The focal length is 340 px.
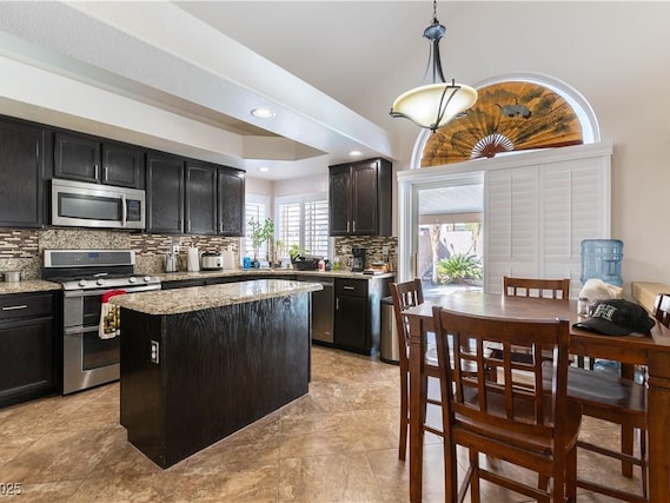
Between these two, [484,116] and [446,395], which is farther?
[484,116]

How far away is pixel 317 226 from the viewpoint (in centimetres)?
525

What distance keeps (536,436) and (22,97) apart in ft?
12.3

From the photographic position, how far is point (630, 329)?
1405 millimetres

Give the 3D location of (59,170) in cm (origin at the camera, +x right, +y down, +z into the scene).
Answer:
(-249, -73, 307)

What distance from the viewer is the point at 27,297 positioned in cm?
268

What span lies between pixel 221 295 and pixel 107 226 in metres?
2.05

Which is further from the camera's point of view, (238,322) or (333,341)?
(333,341)

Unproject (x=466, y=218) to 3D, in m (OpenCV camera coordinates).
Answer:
(1.47, -0.37, 3.84)

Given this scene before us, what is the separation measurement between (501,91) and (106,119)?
12.4 feet

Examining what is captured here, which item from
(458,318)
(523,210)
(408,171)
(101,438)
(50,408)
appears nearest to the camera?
(458,318)

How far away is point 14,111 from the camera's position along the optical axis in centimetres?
269

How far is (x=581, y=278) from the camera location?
3030 mm

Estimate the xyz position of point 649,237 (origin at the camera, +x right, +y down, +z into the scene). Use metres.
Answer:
(2.62, -0.12, 2.87)

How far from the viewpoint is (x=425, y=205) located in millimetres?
4197

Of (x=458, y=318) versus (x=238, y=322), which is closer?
(x=458, y=318)

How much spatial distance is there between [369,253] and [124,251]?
9.56 feet

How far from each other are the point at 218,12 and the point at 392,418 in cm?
359

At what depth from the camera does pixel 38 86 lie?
8.43ft

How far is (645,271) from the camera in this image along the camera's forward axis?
2.88 metres

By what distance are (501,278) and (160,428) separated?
3201mm

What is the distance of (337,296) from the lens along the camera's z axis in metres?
4.11

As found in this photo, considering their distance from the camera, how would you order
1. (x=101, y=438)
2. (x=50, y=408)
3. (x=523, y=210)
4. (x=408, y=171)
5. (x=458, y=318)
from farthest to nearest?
(x=408, y=171) → (x=523, y=210) → (x=50, y=408) → (x=101, y=438) → (x=458, y=318)
